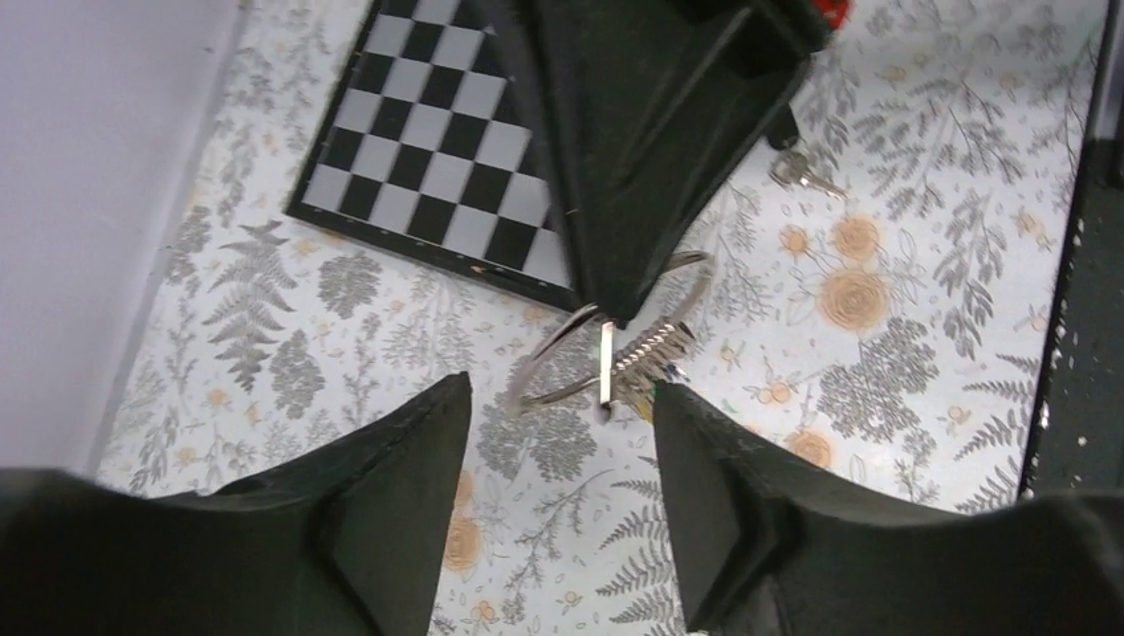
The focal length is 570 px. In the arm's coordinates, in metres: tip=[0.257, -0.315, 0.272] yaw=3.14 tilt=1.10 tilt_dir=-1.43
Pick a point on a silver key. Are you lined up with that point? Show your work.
Silver key: pixel (790, 172)
Going straight down, the gripper lands at: (664, 426)
Gap right in the image ≈ 0.094 m
Gap up in the image ≈ 0.173 m
Image right, in the arm's axes = (cos(yaw), sin(yaw)) = (cos(3.14), sin(3.14)) = (-1.000, 0.002)
Image up, in the arm's axes = (-sin(yaw), cos(yaw)) = (-0.002, -1.000)
Move = gap right * image right + gap up * image up = 0.094 * (-1.000, 0.002) + 0.173 * (-0.002, -1.000) = (-0.094, -0.173) m
New position = tip + move = (0.257, -0.315) + (-0.094, -0.173) = (0.163, -0.488) m
Distance to move = sqrt((-0.094)^2 + (-0.173)^2) = 0.197 m
Lined up (within 0.02 m)? 0.197 >= 0.02, so no
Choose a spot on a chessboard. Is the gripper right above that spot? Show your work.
Chessboard: pixel (419, 182)
Going straight down, the gripper lands at: (664, 426)
Gap right in the image ≈ -0.185 m
Gap up in the image ≈ 0.192 m
Image right, in the arm's axes = (cos(yaw), sin(yaw)) = (cos(3.14), sin(3.14)) = (-1.000, 0.002)
Image up, in the arm's axes = (-sin(yaw), cos(yaw)) = (-0.002, -1.000)
Move = gap right * image right + gap up * image up = -0.185 * (-1.000, 0.002) + 0.192 * (-0.002, -1.000) = (0.185, -0.192) m
New position = tip + move = (0.257, -0.315) + (0.185, -0.192) = (0.442, -0.507) m
Distance to move = sqrt(0.185^2 + (-0.192)^2) = 0.267 m
Lined up (within 0.02 m)? 0.267 >= 0.02, so no
